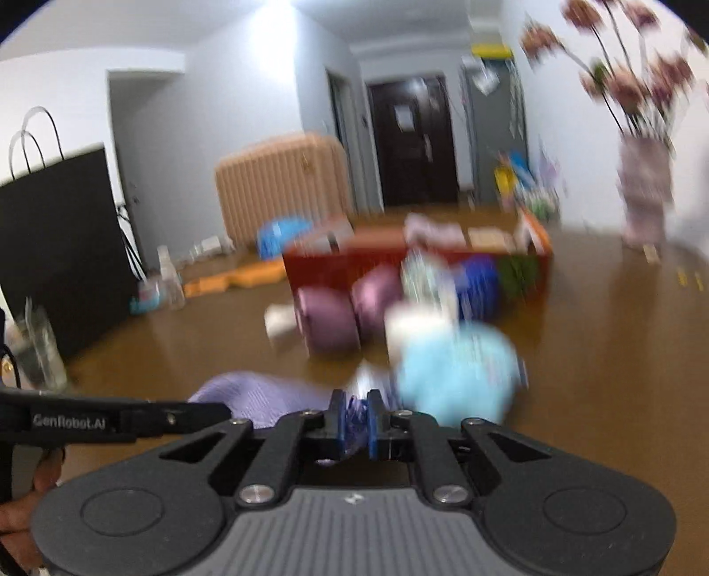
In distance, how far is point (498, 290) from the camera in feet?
1.064

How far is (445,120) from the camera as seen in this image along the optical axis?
151.87 inches

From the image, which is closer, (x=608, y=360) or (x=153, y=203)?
(x=608, y=360)

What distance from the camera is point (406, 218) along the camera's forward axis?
0.562 m

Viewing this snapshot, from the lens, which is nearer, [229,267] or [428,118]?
[229,267]

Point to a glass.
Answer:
[40,355]

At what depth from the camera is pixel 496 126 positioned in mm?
2391

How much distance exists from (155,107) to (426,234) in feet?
13.276

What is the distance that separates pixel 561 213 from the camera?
1.663 m

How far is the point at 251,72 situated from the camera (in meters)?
2.323

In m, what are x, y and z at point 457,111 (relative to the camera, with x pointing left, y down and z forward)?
(-1.395, -2.880, 3.738)

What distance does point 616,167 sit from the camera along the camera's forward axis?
0.849 meters

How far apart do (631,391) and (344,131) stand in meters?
4.075

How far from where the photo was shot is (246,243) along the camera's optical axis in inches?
29.70

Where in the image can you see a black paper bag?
(58, 248)

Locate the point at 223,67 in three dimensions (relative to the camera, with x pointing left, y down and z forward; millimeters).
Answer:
(1313, -2501, 2345)

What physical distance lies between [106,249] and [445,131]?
461.6cm

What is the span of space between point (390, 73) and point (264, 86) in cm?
232.9

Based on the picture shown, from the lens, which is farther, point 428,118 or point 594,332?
point 428,118
